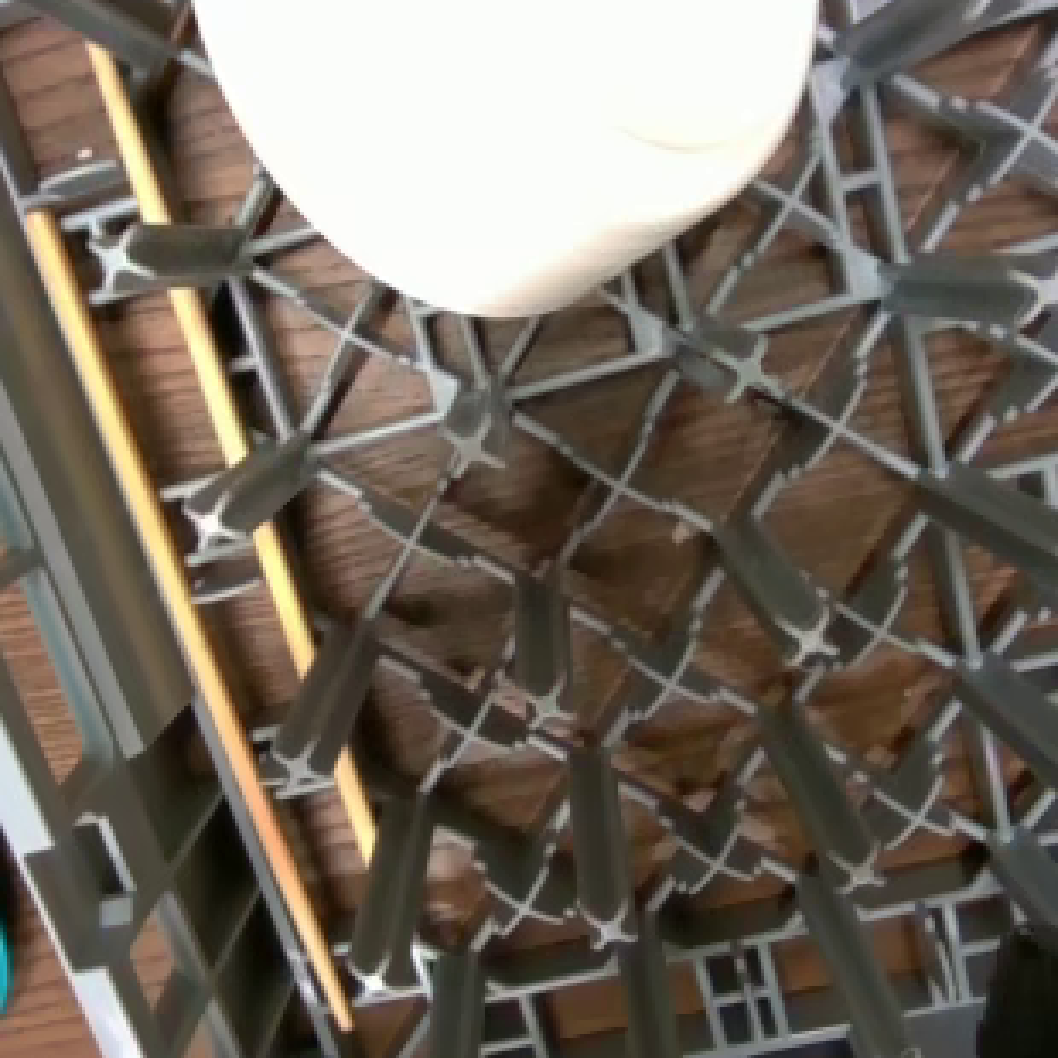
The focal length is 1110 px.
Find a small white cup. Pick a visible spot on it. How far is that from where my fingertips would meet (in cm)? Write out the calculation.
Where the fingertips would meet: pixel (453, 993), depth ≈ 9.5 cm
Small white cup: pixel (506, 124), depth ≈ 17.2 cm
Forward = object depth − fingertip depth = 17.2 − 9.5 = 7.7 cm
Right of the fingertips ≈ 0.8 cm
Down from the fingertips ≈ -10.6 cm
Distance = √(forward² + right² + down²) = √(7.7² + 0.8² + (-10.6)²) = 13.1 cm
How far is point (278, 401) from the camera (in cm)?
28.3
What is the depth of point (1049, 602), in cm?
27.6
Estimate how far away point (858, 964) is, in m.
0.273
